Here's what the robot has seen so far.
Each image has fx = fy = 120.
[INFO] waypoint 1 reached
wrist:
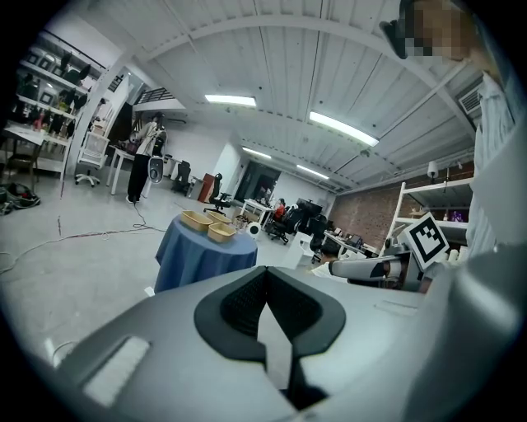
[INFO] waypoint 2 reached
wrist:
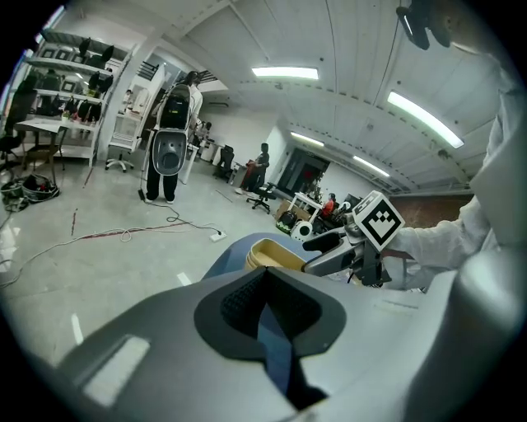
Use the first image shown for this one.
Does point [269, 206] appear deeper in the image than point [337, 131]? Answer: Yes
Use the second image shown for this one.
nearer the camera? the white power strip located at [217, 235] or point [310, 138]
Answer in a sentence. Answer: Pretty sure it's the white power strip located at [217, 235].
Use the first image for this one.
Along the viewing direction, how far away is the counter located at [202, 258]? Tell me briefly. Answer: Close to 0.45 metres.
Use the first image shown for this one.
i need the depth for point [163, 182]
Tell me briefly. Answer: About 3.22 metres from the camera.
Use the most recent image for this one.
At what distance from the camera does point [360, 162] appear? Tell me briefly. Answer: Depth: 3.51 metres.
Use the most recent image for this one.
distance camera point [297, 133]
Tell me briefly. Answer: Approximately 3.60 metres.
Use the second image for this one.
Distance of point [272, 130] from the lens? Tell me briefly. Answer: Roughly 3.58 metres from the viewpoint.
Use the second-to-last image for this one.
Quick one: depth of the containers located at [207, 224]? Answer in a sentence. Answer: The depth is 0.58 metres.
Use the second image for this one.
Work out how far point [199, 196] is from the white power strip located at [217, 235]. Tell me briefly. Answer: Looks like 1.05 metres.
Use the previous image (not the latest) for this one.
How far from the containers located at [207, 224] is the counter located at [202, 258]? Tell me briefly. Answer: ~0.19 metres
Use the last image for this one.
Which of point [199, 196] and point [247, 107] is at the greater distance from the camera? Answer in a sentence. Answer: I'd go with point [247, 107].
